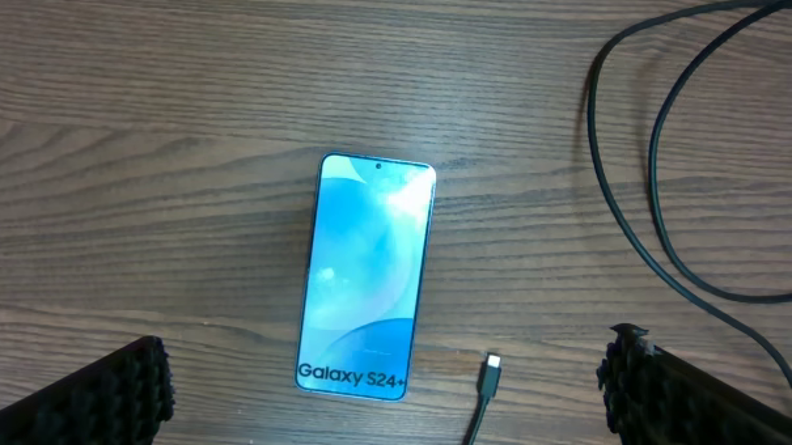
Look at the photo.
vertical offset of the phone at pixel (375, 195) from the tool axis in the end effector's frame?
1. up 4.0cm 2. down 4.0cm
2

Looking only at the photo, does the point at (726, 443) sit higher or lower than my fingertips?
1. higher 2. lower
2

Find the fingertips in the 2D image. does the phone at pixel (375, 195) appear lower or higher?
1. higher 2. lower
1

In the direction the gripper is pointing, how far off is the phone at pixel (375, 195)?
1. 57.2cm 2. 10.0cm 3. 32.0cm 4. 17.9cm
4

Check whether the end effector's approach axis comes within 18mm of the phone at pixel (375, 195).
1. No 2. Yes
1

